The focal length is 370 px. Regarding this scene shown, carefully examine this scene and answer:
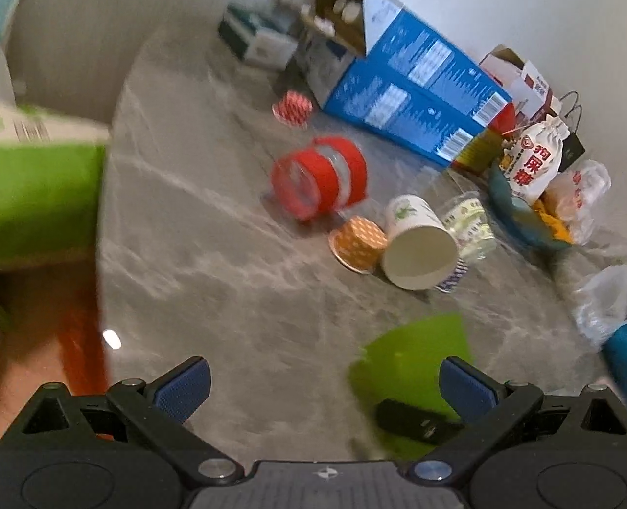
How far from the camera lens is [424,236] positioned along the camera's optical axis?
0.997 feet

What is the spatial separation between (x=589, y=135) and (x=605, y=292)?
0.62 meters

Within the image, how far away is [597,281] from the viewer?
57.0 centimetres

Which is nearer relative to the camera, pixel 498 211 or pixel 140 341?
pixel 140 341

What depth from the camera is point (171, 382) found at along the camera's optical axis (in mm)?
104

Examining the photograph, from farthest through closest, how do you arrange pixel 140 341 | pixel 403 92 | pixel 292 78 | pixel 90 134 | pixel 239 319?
pixel 292 78 > pixel 403 92 > pixel 90 134 > pixel 239 319 > pixel 140 341

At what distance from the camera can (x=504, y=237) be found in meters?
0.61

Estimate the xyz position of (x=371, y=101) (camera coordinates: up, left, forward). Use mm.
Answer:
(242, -89, 536)

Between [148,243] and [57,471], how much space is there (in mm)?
196

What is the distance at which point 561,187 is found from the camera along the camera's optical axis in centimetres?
61.9

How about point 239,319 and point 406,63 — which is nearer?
point 239,319

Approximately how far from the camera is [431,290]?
364mm

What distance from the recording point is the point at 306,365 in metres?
0.23

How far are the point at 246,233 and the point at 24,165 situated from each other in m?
0.26

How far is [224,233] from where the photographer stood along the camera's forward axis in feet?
0.88

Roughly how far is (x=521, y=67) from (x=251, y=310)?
913mm

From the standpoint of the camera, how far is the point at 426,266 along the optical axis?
323mm

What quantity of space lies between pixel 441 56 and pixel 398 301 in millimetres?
402

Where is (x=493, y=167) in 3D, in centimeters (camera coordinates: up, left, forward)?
(17.8, -35.6, 65.3)

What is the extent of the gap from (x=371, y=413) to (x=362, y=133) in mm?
447

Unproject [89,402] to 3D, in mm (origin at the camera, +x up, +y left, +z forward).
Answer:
(-39, 62, 80)

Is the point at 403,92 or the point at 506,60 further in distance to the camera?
the point at 506,60

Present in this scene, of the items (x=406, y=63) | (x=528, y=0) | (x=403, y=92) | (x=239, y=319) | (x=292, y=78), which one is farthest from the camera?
(x=528, y=0)
